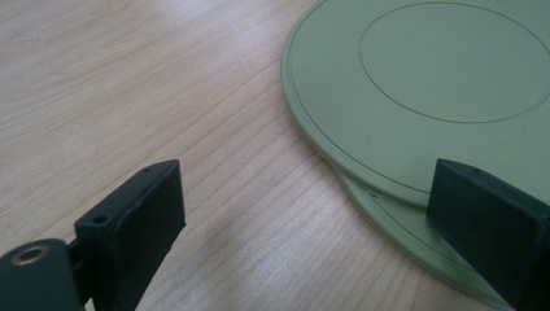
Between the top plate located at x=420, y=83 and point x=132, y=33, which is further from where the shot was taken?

point x=132, y=33

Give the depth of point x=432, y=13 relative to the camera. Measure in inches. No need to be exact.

6 in

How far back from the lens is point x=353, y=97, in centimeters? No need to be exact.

13 cm

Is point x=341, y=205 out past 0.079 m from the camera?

yes

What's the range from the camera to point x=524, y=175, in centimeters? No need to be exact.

9 cm

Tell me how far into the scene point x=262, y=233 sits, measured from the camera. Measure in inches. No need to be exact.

4 in

